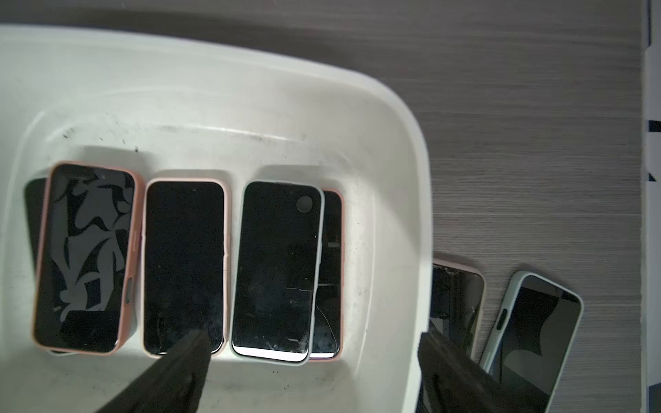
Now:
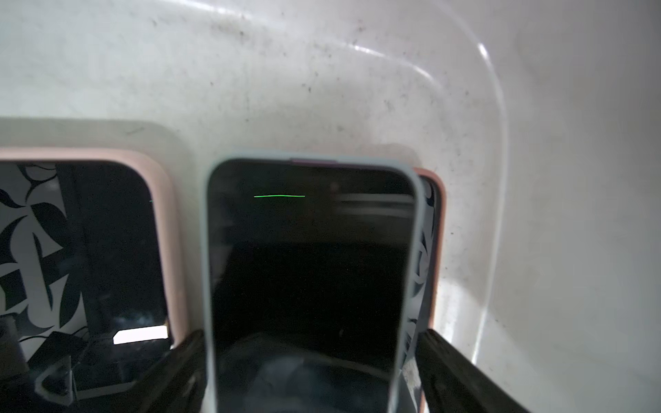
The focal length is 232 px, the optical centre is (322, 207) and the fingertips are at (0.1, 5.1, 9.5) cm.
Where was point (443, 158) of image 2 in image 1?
[349, 186]
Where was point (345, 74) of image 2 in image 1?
[300, 151]
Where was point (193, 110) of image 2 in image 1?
[241, 165]
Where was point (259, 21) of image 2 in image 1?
[267, 135]
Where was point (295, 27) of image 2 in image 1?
[279, 136]
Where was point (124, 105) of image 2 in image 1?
[218, 164]
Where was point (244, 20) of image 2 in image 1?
[261, 135]
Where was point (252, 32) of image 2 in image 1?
[264, 138]
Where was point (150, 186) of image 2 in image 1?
[224, 190]
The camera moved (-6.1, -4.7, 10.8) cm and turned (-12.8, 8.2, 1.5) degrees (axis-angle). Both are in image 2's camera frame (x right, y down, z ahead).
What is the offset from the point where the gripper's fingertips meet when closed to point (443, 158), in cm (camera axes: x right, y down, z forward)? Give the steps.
Same point in image 1: (349, 186)
Lens distortion: small
With the camera's turn undone = (349, 186) rotated by (12.8, -8.2, -1.5) degrees = (315, 132)
Parallax in x = 315 - 443 = -128 px
Pixels from centre = 315 - 322 = -7 px
Depth = (focal length * move right - pixels from centre * move ahead) / parallax = (232 * (-6.1) - (-7) * 10.8) / (-128) = (-1415.2 - (-75.6)) / (-128) = -1339.6 / (-128) = 10.5 cm
Right of the camera = (x - centre x) * depth / focal length = (443 - 322) * 10.5 / 232 = 5.5 cm
Down from the camera = (y - centre y) * depth / focal length = (158 - 207) * 10.5 / 232 = -2.2 cm
From the fingertips = (right, down, depth) - fingertips = (5.5, -2.2, 10.5) - (0.1, 5.1, 9.5) = (5.4, -7.3, 1.0) cm
Would the fingertips close on that exact spot? no
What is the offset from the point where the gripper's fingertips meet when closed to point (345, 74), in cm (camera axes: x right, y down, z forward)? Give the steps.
Same point in image 1: (300, 151)
Lens distortion: small
With the camera's turn undone = (300, 151) rotated by (12.8, -8.2, -1.5) degrees = (260, 91)
Parallax in x = 260 - 345 = -85 px
Pixels from centre = 260 - 322 = -62 px
Depth = (focal length * move right - pixels from centre * move ahead) / parallax = (232 * (-6.1) - (-62) * 10.8) / (-85) = (-1415.2 - (-669.6)) / (-85) = -745.6 / (-85) = 8.8 cm
Right of the camera ~ 0.9 cm
Down from the camera ~ -4.7 cm
From the fingertips = (right, down, depth) - fingertips = (0.9, -4.7, 8.8) - (0.1, 5.1, 9.5) = (0.8, -9.8, -0.7) cm
Would the fingertips close on that exact spot? no
